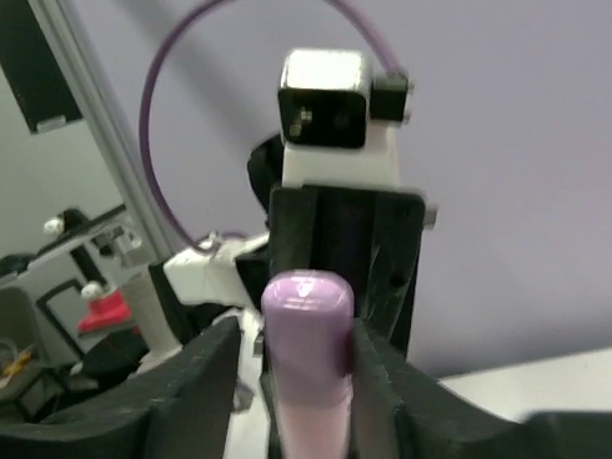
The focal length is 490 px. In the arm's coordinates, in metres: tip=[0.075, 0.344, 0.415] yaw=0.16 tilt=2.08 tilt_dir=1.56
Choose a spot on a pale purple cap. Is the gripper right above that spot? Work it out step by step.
Pale purple cap: pixel (307, 306)
Going straight down, the gripper lands at: (330, 435)
Gap right in the image ≈ 0.008 m (measured parallel to the ground, though from here the point appears left of the landing spot)
Gap up in the image ≈ -0.017 m (measured parallel to the ground, though from here the point appears above the landing spot)
Image right, in the arm's axes = (cos(yaw), sin(yaw)) = (cos(0.16), sin(0.16)) = (0.987, 0.159)
Image up, in the arm's axes = (-sin(yaw), cos(yaw)) = (-0.159, 0.987)
Move = gap right · image right + gap up · image up = 0.008 · (0.987, 0.159) + (-0.017) · (-0.159, 0.987) = (0.011, -0.016) m
Target = tip + move = (0.075, 0.344) + (0.011, -0.016) = (0.086, 0.328) m
Length of the move = √(0.011² + (-0.016)²) = 0.019 m
Lined up (within 0.02 m)? 0.019 < 0.02, so yes
